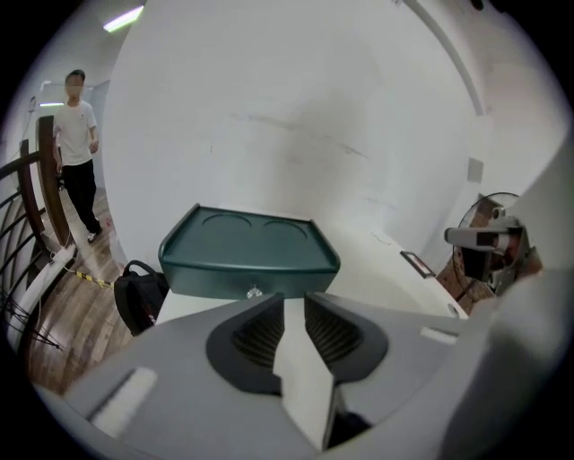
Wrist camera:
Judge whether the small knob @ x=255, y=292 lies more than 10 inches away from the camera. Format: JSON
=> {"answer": false}
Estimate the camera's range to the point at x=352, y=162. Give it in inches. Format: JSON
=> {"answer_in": 17.7}
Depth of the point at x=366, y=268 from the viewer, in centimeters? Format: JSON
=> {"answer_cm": 33.7}
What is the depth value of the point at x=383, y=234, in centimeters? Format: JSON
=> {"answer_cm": 63.0}
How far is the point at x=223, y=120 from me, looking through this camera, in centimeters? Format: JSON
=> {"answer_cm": 31.3}
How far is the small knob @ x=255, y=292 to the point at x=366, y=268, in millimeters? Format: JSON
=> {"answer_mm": 309}
